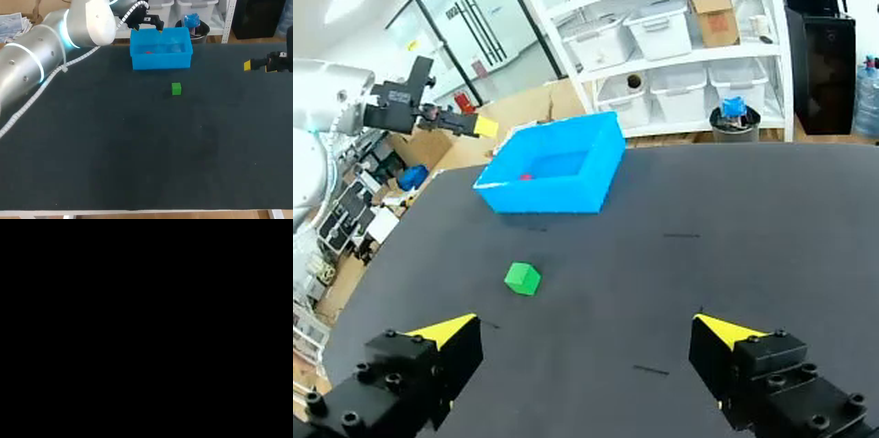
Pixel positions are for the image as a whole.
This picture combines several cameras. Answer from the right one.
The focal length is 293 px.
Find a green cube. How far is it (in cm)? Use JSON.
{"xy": [521, 278], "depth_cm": 34.7}
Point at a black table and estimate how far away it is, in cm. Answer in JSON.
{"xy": [753, 255], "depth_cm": 28.1}
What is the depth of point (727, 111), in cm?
122.8
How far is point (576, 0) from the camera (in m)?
1.13
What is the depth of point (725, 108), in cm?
123.4
